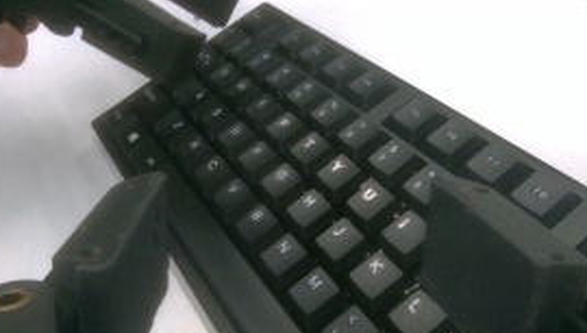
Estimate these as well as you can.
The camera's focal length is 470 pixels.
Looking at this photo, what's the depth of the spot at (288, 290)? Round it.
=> 7 inches
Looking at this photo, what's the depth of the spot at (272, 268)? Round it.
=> 7 inches
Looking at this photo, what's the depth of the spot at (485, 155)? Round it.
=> 7 inches
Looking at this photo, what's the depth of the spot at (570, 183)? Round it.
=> 7 inches
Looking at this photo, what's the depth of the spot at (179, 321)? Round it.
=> 7 inches
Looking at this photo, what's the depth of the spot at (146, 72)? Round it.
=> 7 inches
